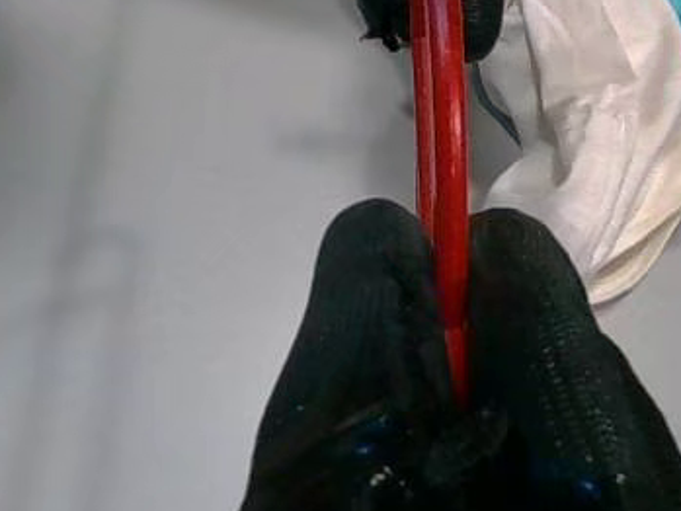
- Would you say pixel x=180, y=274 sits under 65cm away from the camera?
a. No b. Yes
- b
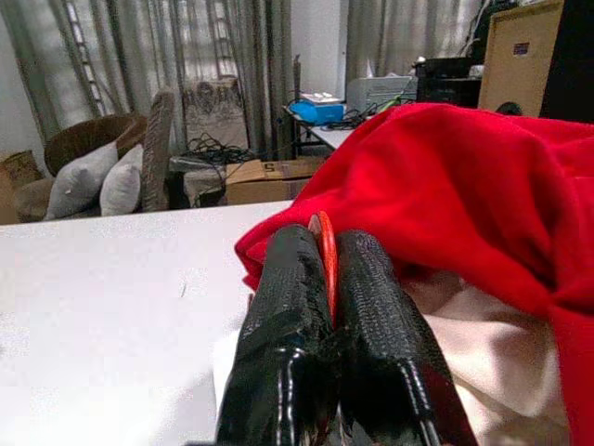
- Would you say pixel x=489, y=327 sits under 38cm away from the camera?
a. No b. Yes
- b
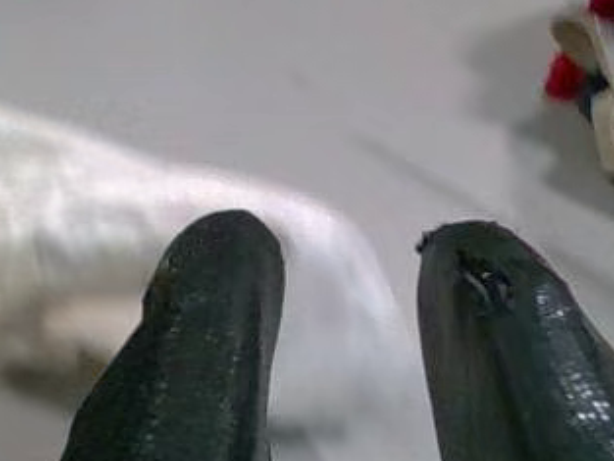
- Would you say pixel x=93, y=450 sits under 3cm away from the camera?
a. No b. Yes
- a
